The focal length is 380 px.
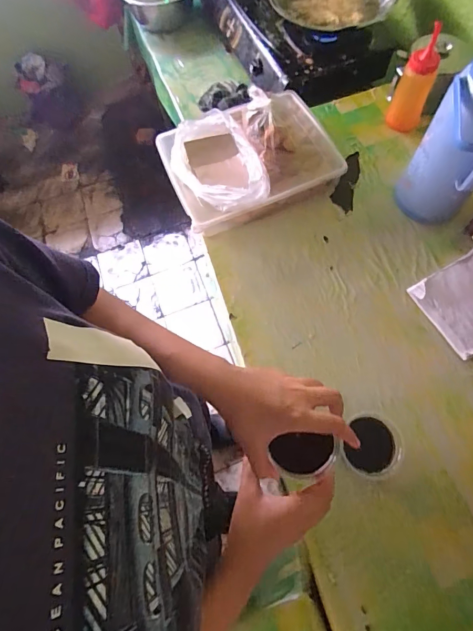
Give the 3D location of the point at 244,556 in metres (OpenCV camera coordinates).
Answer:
(0.009, 0.241, 0.421)

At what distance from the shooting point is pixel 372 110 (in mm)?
929

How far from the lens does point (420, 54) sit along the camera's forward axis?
0.752m

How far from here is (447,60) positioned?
80.4 centimetres

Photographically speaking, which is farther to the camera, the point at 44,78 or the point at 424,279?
the point at 44,78

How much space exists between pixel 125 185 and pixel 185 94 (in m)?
1.103

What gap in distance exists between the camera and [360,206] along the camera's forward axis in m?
0.811

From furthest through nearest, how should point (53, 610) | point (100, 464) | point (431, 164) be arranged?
point (431, 164), point (100, 464), point (53, 610)

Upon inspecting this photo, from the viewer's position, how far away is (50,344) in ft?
0.762

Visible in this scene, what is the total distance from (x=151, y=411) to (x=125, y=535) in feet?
0.242

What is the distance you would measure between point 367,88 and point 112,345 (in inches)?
41.38

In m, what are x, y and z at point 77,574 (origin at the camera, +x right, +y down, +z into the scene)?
(-0.077, 0.123, 0.202)

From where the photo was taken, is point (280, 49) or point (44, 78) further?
point (44, 78)

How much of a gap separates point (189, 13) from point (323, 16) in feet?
1.622

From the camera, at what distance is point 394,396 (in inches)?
26.35

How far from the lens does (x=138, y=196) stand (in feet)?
6.848

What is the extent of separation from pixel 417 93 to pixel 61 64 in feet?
5.842

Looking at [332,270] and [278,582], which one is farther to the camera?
[332,270]

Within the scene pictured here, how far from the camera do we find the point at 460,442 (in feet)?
2.064

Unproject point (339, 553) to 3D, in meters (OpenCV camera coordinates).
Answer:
(0.154, 0.347, 0.607)

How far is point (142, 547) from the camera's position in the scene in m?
0.243

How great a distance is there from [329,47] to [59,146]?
1.676 meters

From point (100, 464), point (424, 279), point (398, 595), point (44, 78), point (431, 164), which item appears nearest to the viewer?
point (100, 464)
